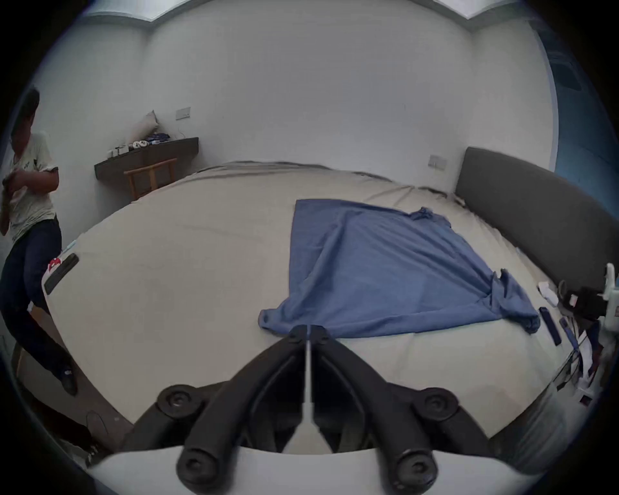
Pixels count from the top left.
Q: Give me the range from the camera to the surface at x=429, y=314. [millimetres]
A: 240 mm
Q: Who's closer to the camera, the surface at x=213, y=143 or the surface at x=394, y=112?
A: The surface at x=394, y=112
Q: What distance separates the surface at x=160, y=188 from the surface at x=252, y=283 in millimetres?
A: 848 mm
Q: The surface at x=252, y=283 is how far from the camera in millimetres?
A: 287 mm
